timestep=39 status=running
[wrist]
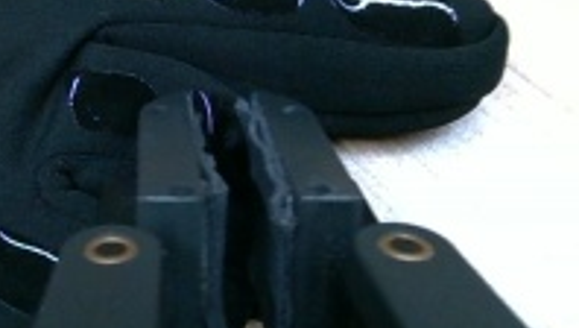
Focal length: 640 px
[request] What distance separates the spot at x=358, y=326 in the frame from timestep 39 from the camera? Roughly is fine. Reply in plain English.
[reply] The spot at x=358, y=326 in the frame from timestep 39 appears at a camera distance of 7 cm.
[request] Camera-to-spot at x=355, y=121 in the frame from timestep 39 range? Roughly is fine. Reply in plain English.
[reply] The spot at x=355, y=121 in the frame from timestep 39 sits 10 cm from the camera.
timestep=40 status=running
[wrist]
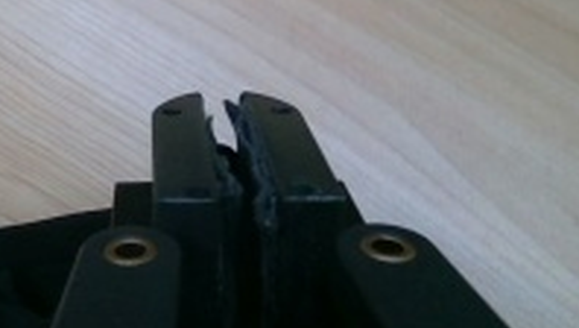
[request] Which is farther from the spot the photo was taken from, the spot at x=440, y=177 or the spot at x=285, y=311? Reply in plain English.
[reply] Of the spot at x=440, y=177 and the spot at x=285, y=311, the one farther from the camera is the spot at x=440, y=177.
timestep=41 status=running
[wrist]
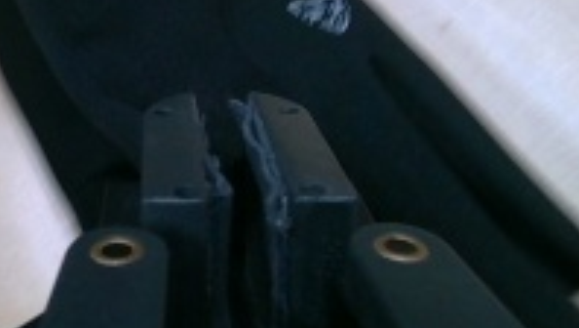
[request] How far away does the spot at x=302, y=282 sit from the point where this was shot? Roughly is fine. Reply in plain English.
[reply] Looking through the camera, the spot at x=302, y=282 is about 8 cm away.
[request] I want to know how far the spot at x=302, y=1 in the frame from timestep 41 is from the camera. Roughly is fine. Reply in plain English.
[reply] From where the picture was taken, the spot at x=302, y=1 in the frame from timestep 41 is about 19 cm away.
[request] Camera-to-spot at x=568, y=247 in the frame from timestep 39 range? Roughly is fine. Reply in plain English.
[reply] The distance between the lens and the spot at x=568, y=247 in the frame from timestep 39 is 12 cm.
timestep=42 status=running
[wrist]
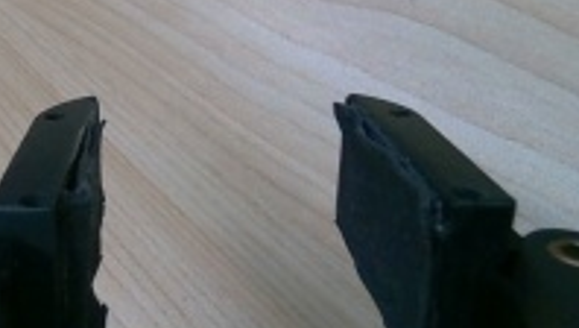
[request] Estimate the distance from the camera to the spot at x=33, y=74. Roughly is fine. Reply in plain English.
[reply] The spot at x=33, y=74 appears at a camera distance of 19 cm.
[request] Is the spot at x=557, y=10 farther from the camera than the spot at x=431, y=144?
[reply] yes
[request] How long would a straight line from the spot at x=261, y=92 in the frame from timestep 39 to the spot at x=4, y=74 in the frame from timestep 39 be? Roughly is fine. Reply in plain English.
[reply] The actual distance between the spot at x=261, y=92 in the frame from timestep 39 and the spot at x=4, y=74 in the frame from timestep 39 is close to 4 cm.
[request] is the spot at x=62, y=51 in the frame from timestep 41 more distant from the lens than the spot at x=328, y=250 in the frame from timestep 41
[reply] yes
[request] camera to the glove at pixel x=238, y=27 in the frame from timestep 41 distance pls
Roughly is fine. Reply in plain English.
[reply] The estimated depth of the glove at pixel x=238, y=27 in the frame from timestep 41 from the camera is 18 cm.
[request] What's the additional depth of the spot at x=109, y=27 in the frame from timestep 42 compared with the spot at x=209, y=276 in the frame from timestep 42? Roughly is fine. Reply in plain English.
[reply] Relative to the camera, the spot at x=109, y=27 in the frame from timestep 42 is deeper than the spot at x=209, y=276 in the frame from timestep 42 by 4 cm.
